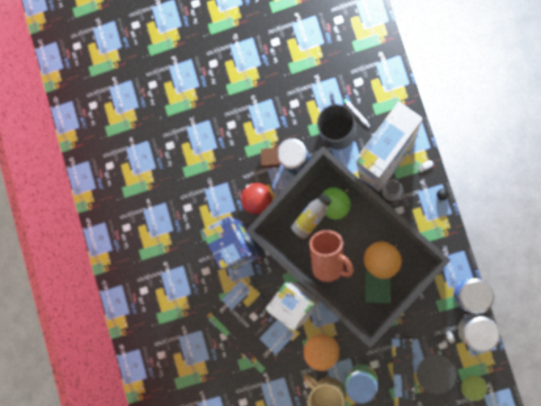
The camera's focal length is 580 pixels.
Give the depth of the mug located at (328, 262) relative to the camera. -> 122 cm
Measure the straight-line distance from the sponge located at (377, 288) to point (355, 110). -> 44 cm
The can located at (473, 295) is how far from the camera? -> 121 cm
Depth estimate for the bottle located at (312, 216), please. -> 131 cm
Depth estimate for point (329, 166), please. -> 141 cm
Give me the depth of point (364, 215). -> 138 cm
